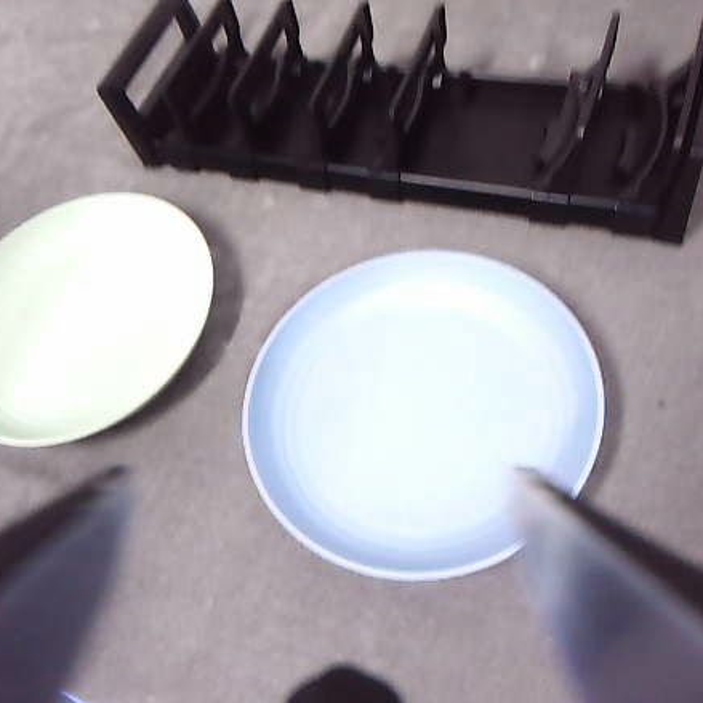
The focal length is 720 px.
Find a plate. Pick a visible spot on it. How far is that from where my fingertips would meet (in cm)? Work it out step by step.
Where the fingertips would meet: pixel (334, 482), depth ≈ 13.4 cm
Plate: pixel (429, 370), depth ≈ 43.6 cm
Ahead = object depth - fingertip depth = 43.6 - 13.4 = 30.2 cm
Right of the fingertips ≈ 5.8 cm
Down from the fingertips ≈ -0.9 cm
Straight-line distance = sqrt(ahead^2 + right^2 + down^2) = sqrt(30.2^2 + 5.8^2 + (-0.9)^2) = 30.8 cm
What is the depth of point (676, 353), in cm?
40.6
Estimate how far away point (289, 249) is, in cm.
50.7
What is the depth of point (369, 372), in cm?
44.5
